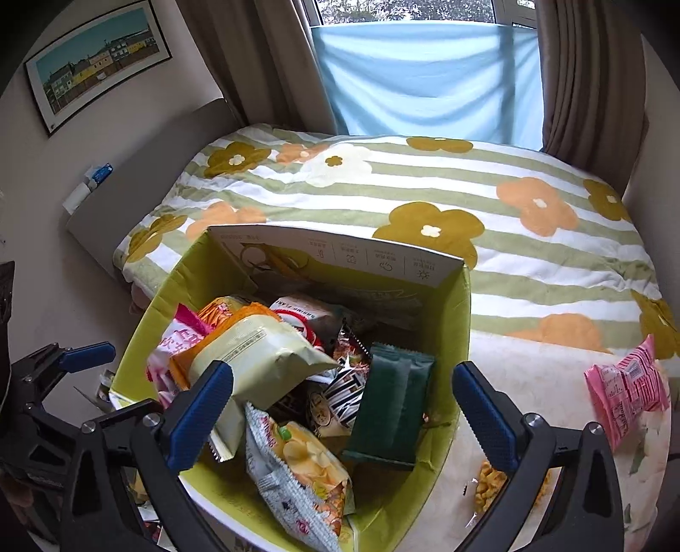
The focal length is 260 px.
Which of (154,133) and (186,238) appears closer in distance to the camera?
(186,238)

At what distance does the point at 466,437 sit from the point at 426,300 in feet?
0.460

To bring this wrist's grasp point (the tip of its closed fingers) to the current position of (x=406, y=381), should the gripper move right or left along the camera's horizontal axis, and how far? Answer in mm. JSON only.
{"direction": "right", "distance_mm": 45}

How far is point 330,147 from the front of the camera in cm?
91.1

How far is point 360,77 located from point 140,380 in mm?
1336

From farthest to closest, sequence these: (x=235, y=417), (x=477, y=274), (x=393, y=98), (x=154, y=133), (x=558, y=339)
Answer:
(x=393, y=98) > (x=154, y=133) > (x=477, y=274) > (x=558, y=339) > (x=235, y=417)

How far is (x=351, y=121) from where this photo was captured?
1126 millimetres

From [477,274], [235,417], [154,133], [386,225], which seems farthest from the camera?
[154,133]

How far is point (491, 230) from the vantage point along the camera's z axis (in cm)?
54.2

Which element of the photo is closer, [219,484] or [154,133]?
[219,484]

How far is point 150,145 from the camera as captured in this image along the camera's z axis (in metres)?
0.757

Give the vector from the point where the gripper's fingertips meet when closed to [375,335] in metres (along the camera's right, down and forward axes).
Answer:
(0.039, 0.014, 0.152)

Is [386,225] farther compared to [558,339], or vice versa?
[386,225]

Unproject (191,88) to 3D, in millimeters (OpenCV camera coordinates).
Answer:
(-750, -1018, 858)

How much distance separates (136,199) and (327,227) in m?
0.784

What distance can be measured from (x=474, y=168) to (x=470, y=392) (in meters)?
0.816

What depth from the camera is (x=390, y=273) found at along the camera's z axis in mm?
224

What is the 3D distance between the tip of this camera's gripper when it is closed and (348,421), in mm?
77

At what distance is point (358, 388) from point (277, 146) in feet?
3.593

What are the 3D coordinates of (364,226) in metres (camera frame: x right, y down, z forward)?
(0.062, -0.156, 0.632)

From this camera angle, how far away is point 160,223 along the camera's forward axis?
2.342ft

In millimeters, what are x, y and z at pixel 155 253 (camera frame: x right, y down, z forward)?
(-524, -104, 602)

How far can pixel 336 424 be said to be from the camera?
0.176 m

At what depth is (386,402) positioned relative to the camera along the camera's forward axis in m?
0.162

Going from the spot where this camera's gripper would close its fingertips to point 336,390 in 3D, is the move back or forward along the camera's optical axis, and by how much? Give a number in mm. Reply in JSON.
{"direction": "forward", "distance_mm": 61}

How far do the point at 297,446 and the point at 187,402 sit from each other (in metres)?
0.094

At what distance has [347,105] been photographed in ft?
3.487
